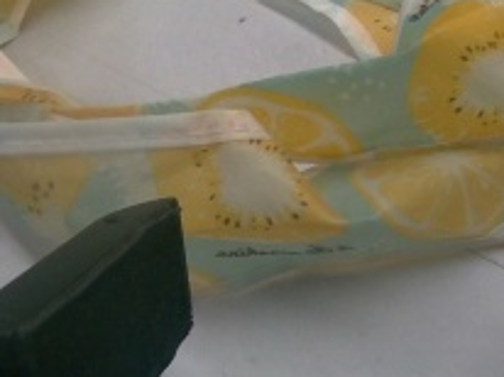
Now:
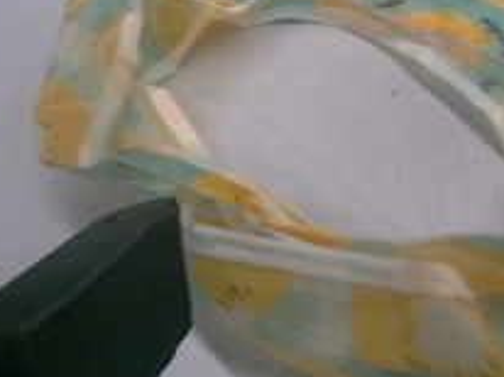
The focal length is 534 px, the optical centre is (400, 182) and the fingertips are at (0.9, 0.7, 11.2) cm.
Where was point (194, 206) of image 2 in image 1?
out of view
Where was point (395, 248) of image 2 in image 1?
[187, 106]
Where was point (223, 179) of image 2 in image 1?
[21, 87]
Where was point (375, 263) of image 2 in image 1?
[165, 121]
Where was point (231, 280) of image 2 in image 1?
[32, 178]
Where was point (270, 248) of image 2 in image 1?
[61, 131]
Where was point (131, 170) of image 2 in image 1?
out of view
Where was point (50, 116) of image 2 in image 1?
out of view
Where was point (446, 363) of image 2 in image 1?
[255, 211]
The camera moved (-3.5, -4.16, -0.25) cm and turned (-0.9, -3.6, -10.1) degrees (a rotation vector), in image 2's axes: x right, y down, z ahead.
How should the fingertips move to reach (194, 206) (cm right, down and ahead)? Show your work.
Same point in image 1: out of view, so can't triangulate
Depth ≈ 13.9 cm
Right of the camera = (x − centre x) × depth ÷ focal length = (194 − 400) × 13.9 ÷ 534 = -5.4 cm
Down from the camera = (y − centre y) × depth ÷ focal length = (206 − 182) × 13.9 ÷ 534 = 0.6 cm
Offset = (right, down, depth) − fingertips = (-5.4, 0.6, 13.9) − (0.9, 0.7, 11.2) = (-6.3, -0.1, 2.7) cm
Between the fingers? no
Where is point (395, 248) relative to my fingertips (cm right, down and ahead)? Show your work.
Same point in image 1: (187, 106)
Lens distortion: small
Corrected for the turn = (187, 106) rotated by (0.9, 3.6, 10.1) degrees = (241, 67)
Shift in y = 67 − 248 = -181 px
Pixels from centre = 67 − 182 = -115 px
Depth = (focal length × move down − pixels from centre × move ahead) ÷ shift = (534 × (-4.16) − (-115) × (-0.25)) ÷ (-181) = (-2221.44 − 28.75) ÷ (-181) = -2250.19 ÷ (-181) = 12.4 cm
Right of the camera = (x − centre x) × depth ÷ focal length = (395 − 400) × 12.4 ÷ 534 = -0.1 cm
Down from the camera = (y − centre y) × depth ÷ focal length = (248 − 182) × 12.4 ÷ 534 = 1.5 cm
Offset = (right, down, depth) − fingertips = (-0.1, 1.5, 12.4) − (0.9, 0.7, 11.2) = (-1.0, 0.8, 1.2) cm
Between the fingers? maybe
